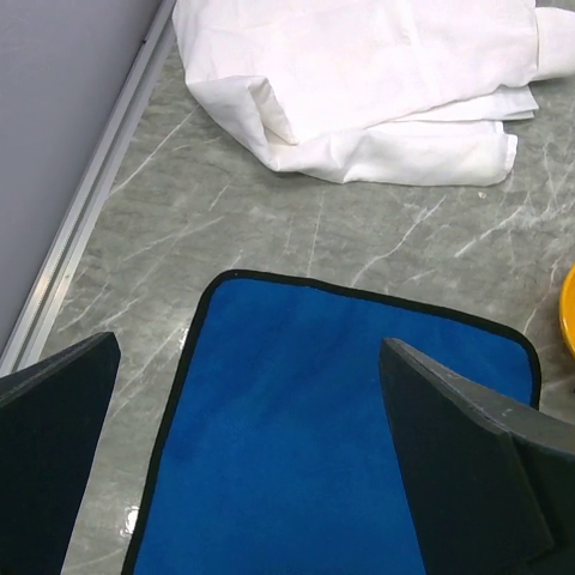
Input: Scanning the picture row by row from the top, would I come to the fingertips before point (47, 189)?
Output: No.
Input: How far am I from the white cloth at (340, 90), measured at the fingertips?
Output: About 355 mm from the white cloth at (340, 90).
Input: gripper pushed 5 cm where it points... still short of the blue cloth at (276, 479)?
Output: No
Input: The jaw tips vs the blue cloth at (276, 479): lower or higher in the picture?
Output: The jaw tips are higher in the picture.
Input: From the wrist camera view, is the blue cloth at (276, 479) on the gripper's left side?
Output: No
